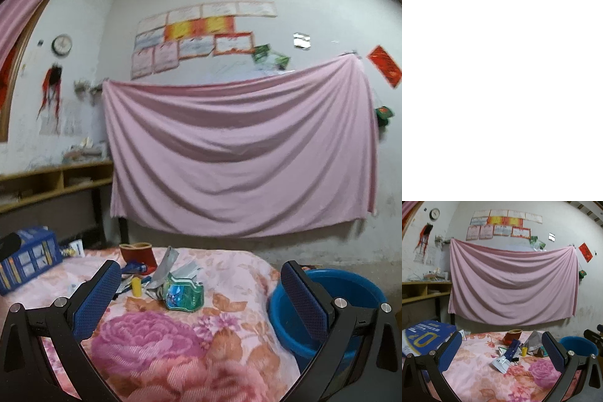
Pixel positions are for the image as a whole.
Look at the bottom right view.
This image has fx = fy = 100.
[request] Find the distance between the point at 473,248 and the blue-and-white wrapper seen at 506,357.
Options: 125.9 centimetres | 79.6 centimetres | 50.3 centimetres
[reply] 125.9 centimetres
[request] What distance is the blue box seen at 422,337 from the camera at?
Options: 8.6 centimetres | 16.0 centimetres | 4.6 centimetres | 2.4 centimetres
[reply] 16.0 centimetres
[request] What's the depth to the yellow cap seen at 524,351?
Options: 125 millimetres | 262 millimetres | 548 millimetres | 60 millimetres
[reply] 262 millimetres
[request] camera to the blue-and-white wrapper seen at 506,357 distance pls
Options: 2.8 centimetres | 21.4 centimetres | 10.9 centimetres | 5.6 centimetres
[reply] 21.4 centimetres
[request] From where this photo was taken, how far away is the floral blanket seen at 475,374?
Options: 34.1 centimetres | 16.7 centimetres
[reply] 16.7 centimetres
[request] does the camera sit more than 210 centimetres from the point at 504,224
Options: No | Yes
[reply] No
